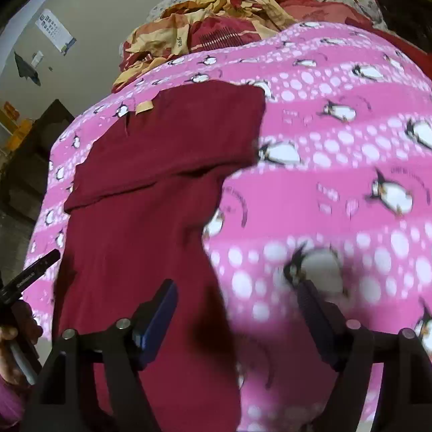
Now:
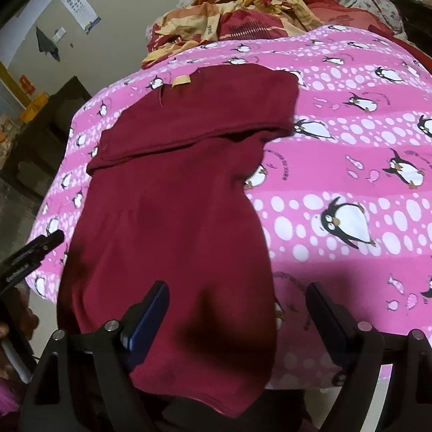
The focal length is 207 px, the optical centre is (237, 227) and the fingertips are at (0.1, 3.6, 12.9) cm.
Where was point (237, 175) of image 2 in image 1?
[193, 224]
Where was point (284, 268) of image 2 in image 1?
[244, 329]
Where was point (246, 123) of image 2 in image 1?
[202, 158]
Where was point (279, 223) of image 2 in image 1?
[237, 279]
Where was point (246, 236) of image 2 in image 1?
[203, 296]
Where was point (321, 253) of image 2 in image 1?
[283, 312]
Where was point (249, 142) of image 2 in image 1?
[206, 181]
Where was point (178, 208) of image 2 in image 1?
[142, 259]
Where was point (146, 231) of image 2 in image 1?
[115, 281]
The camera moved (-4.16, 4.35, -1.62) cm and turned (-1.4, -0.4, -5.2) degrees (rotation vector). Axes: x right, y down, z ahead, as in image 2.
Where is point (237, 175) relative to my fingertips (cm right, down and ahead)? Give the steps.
Same point in image 1: (193, 224)
Lens distortion: small
With the camera's turn undone = (193, 224) rotated by (1.4, 0.4, 5.2) degrees = (195, 215)
Shift in x = 195 - 237 = -42 px
Pixels from centre = 195 - 237 = -42 px
Depth = (focal length * move right - pixels from centre * move ahead) / shift = (207 * (-4.16) - (-42) * (-1.62)) / (-42) = (-861.12 - 68.04) / (-42) = -929.16 / (-42) = 22.1 cm
Right of the camera = (x - centre x) * depth / focal length = (237 - 237) * 22.1 / 207 = 0.0 cm
Down from the camera = (y - centre y) * depth / focal length = (175 - 227) * 22.1 / 207 = -5.6 cm
Offset = (right, down, depth) - fingertips = (0.0, -5.6, 22.1) - (0.1, 3.6, 12.9) = (-0.1, -9.2, 9.2) cm
Is that point where the fingertips would close? no
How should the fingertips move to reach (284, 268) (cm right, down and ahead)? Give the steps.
Same point in image 1: (244, 329)
Lens distortion: too large to triangulate
Depth ≈ 17.3 cm
Right of the camera ≈ 4.1 cm
Down from the camera ≈ 3.6 cm
Offset = (right, down, depth) - fingertips = (4.1, 3.6, 17.3) - (0.1, 3.6, 12.9) = (4.0, 0.0, 4.4) cm
Is that point where the fingertips would close? no
